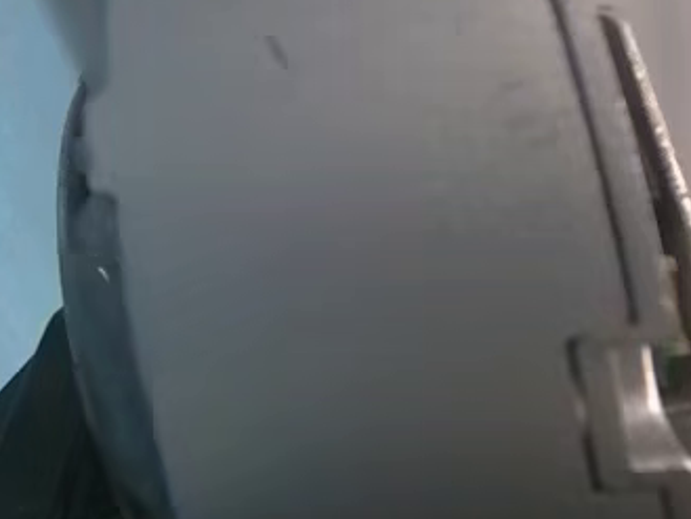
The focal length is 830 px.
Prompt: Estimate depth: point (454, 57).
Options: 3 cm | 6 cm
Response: 6 cm

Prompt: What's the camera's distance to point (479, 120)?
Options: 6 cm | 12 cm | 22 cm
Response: 6 cm

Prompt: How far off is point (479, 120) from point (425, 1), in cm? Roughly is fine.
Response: 1 cm

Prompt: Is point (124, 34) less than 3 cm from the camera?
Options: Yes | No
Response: No

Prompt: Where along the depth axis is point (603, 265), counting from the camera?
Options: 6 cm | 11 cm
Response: 6 cm

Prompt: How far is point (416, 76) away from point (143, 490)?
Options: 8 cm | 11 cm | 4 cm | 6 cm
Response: 4 cm

